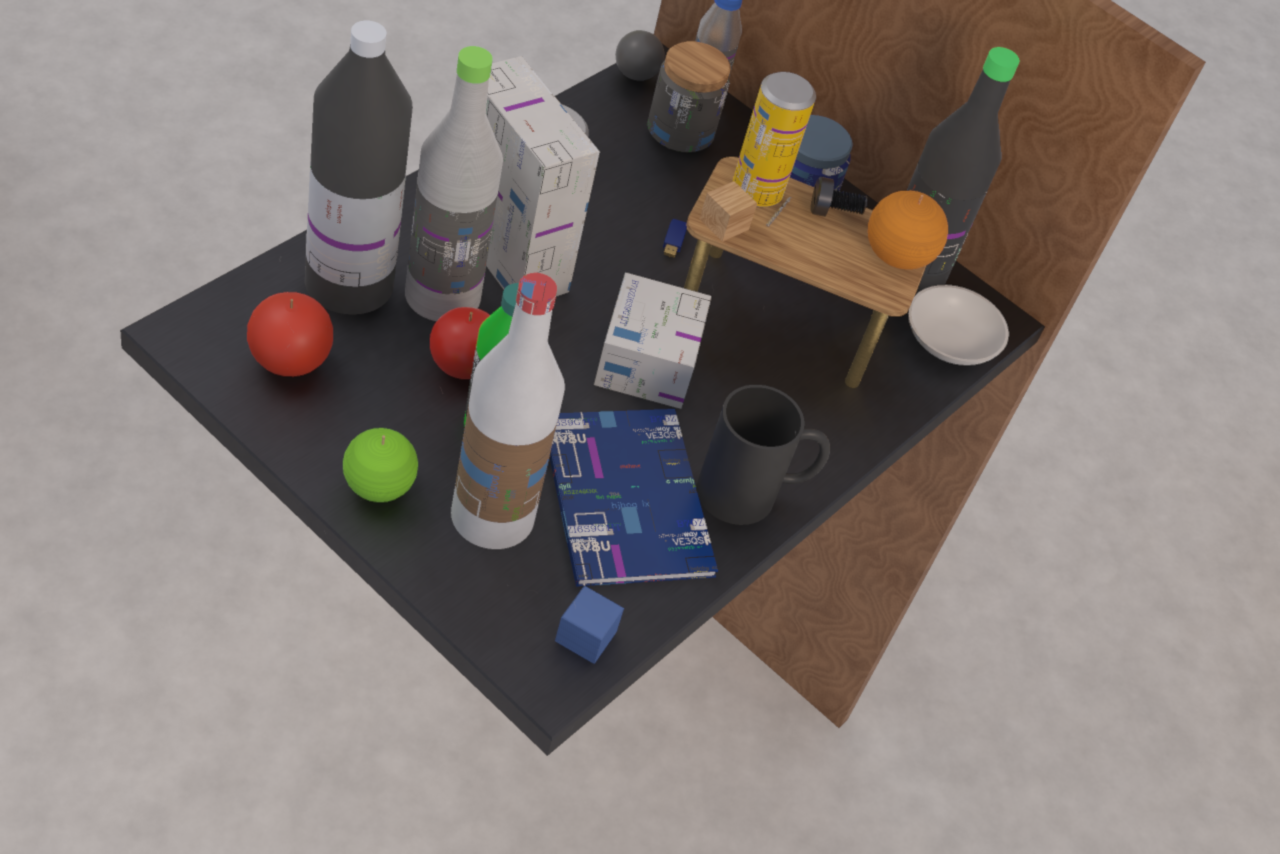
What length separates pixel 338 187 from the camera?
5.134ft

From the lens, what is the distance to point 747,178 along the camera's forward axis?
1688 mm

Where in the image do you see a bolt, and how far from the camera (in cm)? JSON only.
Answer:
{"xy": [834, 199], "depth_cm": 170.5}

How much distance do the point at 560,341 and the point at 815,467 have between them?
0.964ft

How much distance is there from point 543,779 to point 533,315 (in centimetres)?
118.4

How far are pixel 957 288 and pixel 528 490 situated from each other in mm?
588

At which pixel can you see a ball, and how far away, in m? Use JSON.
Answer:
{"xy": [639, 55], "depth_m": 1.957}

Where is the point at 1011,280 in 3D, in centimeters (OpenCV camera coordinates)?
(40.3, -15.9, 187.0)

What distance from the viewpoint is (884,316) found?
167.1 centimetres

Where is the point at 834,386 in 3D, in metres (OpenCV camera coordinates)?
(0.197, -0.041, 1.748)

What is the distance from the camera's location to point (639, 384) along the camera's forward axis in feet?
5.500

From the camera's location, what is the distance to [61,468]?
256.0 cm

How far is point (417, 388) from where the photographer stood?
5.403 ft

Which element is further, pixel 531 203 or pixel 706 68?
pixel 706 68

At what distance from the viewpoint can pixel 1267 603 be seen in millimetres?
2822

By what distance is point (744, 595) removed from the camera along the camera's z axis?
2.517 metres

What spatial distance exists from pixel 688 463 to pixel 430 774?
2.970ft

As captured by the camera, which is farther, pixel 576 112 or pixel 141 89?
pixel 141 89

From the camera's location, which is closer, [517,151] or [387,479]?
[387,479]
